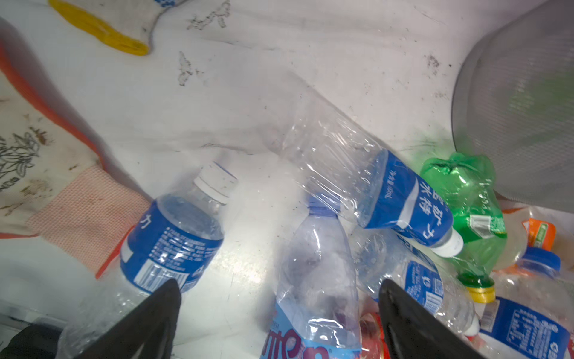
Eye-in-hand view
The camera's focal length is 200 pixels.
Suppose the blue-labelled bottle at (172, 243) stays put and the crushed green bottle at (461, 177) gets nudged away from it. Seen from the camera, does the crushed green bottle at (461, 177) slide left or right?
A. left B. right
B. right

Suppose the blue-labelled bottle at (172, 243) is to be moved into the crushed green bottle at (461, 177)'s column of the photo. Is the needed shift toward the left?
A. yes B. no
B. no

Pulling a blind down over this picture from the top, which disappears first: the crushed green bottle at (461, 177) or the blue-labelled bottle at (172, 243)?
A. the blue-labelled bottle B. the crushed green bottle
B. the crushed green bottle

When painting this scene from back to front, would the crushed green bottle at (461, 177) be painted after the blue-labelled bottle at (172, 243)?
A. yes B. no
B. no

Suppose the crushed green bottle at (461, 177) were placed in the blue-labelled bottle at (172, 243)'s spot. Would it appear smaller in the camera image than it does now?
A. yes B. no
B. no

